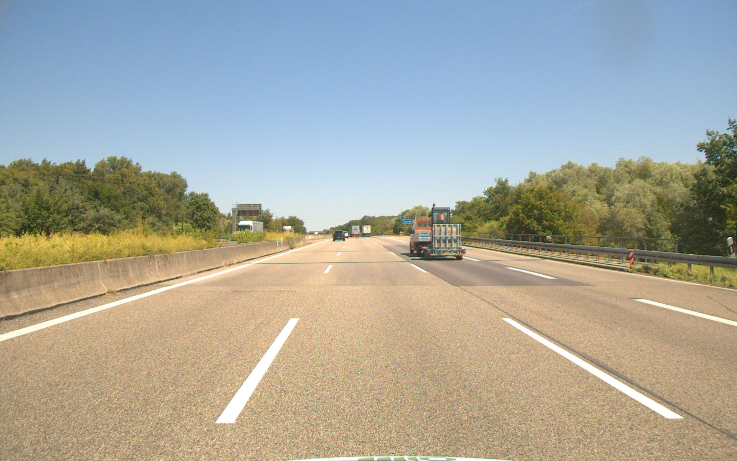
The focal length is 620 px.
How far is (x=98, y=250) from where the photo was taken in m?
16.0

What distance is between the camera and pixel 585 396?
5.90 metres

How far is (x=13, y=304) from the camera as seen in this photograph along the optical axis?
10917mm

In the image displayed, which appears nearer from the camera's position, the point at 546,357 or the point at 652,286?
the point at 546,357

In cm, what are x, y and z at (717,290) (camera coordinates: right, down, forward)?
(893, 157, 1615)

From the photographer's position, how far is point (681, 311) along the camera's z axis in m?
12.1

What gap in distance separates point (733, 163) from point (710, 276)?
11.4 meters

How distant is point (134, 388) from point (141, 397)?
0.48m

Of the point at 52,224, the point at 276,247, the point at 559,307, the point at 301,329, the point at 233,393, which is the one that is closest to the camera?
the point at 233,393

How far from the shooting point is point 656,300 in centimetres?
1391

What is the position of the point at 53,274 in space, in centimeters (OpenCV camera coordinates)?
(-649, 93, 1252)

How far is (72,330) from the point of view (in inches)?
380

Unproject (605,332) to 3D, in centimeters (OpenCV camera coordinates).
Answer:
(358, 156, 963)

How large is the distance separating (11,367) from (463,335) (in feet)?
19.2

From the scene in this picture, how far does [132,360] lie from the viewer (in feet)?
24.4

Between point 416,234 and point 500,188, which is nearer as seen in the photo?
point 416,234

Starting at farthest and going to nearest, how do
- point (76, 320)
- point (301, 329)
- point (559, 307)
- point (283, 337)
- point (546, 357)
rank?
point (559, 307) > point (76, 320) > point (301, 329) > point (283, 337) > point (546, 357)

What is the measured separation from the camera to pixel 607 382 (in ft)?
21.1

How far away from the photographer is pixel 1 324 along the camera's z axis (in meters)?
10.2

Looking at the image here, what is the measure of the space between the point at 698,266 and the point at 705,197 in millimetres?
8661

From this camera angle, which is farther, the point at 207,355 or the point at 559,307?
the point at 559,307

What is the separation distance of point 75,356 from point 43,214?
72.5 meters

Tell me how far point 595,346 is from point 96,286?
11.2m
